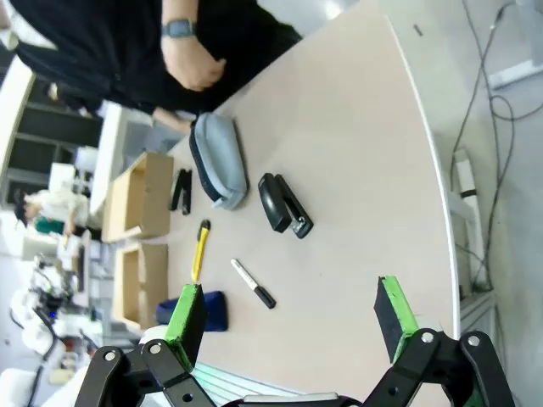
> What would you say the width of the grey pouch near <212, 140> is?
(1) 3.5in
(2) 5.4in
(1) 3.5in
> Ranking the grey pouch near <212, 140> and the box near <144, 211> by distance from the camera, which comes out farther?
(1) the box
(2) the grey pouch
(1) the box
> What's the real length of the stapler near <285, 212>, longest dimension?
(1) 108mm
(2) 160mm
(1) 108mm
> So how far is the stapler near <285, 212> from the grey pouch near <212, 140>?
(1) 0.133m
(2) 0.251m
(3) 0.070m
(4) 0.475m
(2) 0.251m
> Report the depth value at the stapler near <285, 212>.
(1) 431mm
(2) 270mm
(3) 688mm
(1) 431mm
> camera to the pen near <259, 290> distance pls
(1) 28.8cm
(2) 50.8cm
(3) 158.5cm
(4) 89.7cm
(2) 50.8cm
